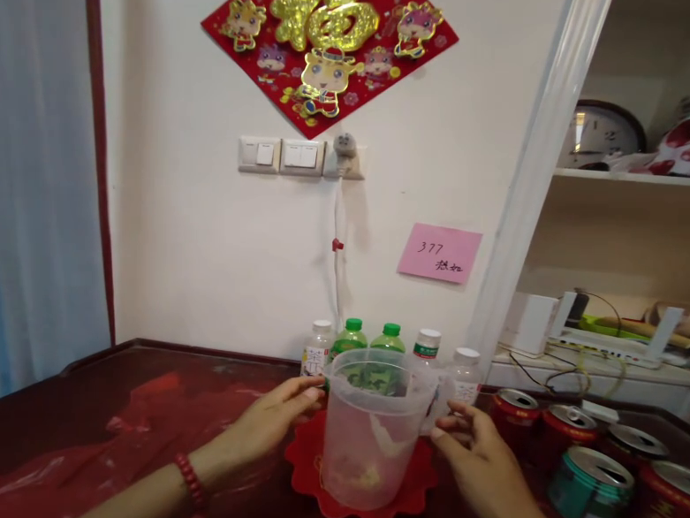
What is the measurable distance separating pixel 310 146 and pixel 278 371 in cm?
62.8

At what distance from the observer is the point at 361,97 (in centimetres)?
54.5

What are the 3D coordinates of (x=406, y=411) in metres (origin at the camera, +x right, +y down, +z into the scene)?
(0.062, 0.203, 0.263)

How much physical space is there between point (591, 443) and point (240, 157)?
2.765 feet

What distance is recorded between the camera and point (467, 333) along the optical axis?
58.1cm

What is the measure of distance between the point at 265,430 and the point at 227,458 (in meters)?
0.036

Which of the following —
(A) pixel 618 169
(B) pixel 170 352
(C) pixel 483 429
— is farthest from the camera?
(B) pixel 170 352

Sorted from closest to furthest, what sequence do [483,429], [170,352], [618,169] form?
[483,429], [618,169], [170,352]

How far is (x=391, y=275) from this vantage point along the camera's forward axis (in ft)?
1.927

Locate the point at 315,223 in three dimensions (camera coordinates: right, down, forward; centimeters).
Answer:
(-6.3, -9.6, 59.2)

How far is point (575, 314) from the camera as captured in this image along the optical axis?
0.868 metres

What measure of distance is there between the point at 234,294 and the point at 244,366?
8.60 inches

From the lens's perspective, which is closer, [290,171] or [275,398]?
[275,398]

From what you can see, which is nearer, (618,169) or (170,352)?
(618,169)

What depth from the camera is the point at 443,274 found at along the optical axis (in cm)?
57.8

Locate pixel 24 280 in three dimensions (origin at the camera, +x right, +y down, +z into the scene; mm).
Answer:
(-548, 49, 473)

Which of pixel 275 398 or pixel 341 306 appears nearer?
pixel 275 398

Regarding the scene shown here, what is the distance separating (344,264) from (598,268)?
1.315 m

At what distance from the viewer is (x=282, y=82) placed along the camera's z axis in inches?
21.94

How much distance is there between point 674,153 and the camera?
70.5cm

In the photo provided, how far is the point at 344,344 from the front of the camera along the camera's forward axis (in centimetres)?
53.4

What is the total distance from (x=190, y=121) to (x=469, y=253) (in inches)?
26.11

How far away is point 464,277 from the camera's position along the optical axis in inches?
22.74
